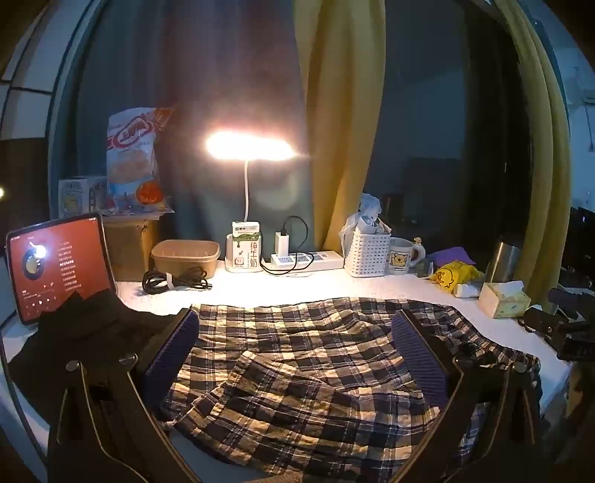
Check whether the width of the white perforated basket is under 50 millimetres. no
